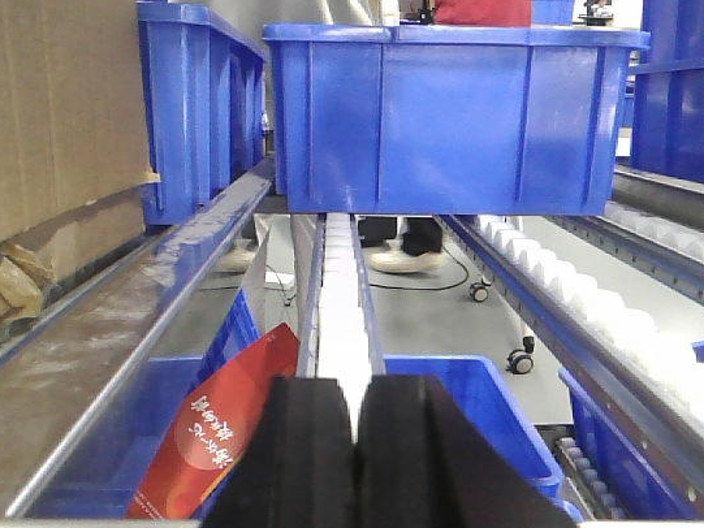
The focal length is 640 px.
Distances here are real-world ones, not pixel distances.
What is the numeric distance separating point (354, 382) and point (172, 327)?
0.089m

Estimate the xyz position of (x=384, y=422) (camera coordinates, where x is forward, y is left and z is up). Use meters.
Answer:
(0.100, -0.005, -0.024)

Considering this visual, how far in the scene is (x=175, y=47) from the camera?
473mm

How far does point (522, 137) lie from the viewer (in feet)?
2.000

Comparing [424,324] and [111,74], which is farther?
[424,324]

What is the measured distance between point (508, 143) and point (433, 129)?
7.2 cm

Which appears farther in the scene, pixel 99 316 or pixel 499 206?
pixel 499 206

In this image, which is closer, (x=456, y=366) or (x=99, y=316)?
(x=99, y=316)

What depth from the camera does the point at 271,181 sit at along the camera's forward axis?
25.20 inches

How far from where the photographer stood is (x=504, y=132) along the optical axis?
60.9 cm

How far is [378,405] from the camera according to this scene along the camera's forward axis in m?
0.104

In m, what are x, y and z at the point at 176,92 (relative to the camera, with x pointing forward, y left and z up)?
(0.483, 0.133, 0.129)

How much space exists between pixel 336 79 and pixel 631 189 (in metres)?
0.349

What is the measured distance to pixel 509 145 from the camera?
61.0 centimetres

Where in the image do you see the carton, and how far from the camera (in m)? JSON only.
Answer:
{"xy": [29, 125], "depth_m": 0.296}

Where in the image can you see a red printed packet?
[219, 437]

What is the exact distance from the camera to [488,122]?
0.605 metres

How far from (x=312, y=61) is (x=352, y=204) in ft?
0.460

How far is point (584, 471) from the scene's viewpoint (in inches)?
40.38
